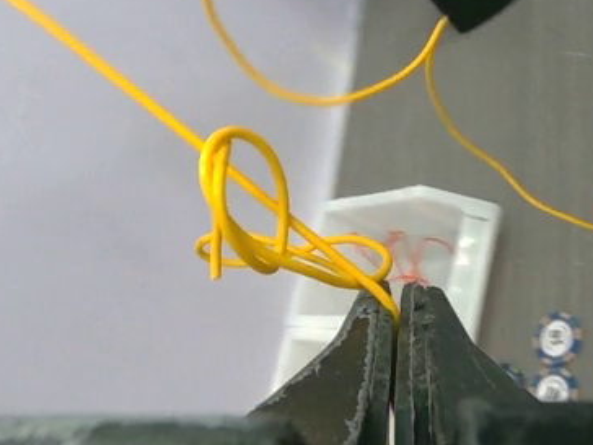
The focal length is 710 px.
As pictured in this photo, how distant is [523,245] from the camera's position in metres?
0.558

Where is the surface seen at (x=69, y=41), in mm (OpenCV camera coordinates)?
(-204, -167, 692)

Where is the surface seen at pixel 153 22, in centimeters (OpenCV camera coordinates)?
(-14.3, -20.8, 76.4)

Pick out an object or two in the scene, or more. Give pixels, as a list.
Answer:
- yellow cable (122, 88)
- knot (245, 215)
- yellow strand (496, 165)

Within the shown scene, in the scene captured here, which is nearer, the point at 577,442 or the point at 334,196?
the point at 577,442

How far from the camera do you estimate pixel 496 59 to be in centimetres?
66.8

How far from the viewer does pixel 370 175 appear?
76.7cm

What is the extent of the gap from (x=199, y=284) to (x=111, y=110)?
18.8cm

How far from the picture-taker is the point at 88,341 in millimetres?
656

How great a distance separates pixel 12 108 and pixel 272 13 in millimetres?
332

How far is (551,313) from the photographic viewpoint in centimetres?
51.3

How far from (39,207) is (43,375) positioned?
0.469 feet

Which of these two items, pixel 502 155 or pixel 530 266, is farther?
pixel 502 155

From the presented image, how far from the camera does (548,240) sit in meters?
0.539

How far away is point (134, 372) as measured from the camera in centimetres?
67.4

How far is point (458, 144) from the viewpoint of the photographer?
66.9cm

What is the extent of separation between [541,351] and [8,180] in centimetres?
46.5

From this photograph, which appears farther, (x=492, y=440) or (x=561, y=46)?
(x=561, y=46)
